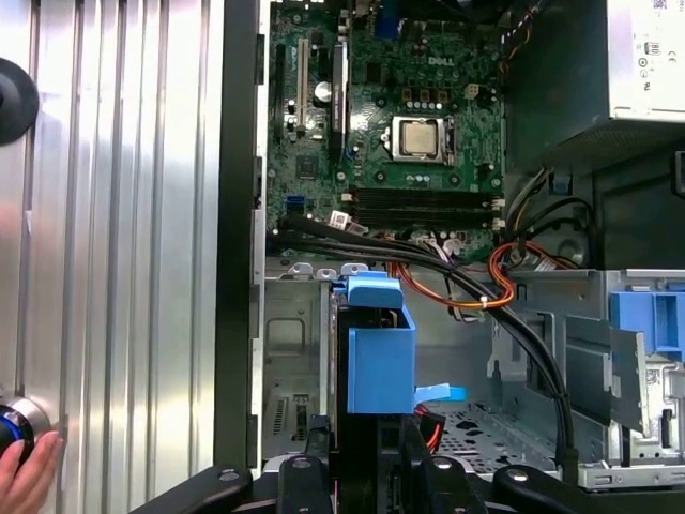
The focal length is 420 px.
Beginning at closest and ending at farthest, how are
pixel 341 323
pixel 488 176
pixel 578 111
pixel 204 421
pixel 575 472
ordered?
pixel 341 323 → pixel 575 472 → pixel 578 111 → pixel 204 421 → pixel 488 176

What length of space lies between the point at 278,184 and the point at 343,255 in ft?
0.367

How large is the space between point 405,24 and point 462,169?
0.156 m

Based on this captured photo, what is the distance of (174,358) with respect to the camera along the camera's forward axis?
40.1 cm

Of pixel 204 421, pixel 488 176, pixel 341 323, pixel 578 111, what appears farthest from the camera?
pixel 488 176

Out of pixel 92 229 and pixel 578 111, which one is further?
pixel 92 229

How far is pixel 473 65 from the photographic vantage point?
0.428 metres

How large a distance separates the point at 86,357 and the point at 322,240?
25.6 cm

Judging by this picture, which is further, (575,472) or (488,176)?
(488,176)

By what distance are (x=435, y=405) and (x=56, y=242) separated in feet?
1.304

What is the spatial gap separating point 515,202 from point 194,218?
31.8 cm

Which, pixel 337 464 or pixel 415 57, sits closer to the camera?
pixel 337 464

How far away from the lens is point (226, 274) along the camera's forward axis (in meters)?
0.241

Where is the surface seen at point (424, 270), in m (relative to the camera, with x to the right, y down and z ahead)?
(0.082, 0.008, 0.426)

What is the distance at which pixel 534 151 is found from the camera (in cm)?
38.4

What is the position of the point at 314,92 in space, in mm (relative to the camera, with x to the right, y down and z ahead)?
(-28, -163, 406)

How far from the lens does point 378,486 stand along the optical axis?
0.416 ft

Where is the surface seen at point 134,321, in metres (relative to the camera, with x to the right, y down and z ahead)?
(-0.199, 0.057, 0.401)

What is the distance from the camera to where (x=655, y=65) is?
29.3cm

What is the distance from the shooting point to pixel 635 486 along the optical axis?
272 mm

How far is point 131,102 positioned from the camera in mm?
409

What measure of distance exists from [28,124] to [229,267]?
310 millimetres

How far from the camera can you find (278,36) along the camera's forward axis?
40.9cm
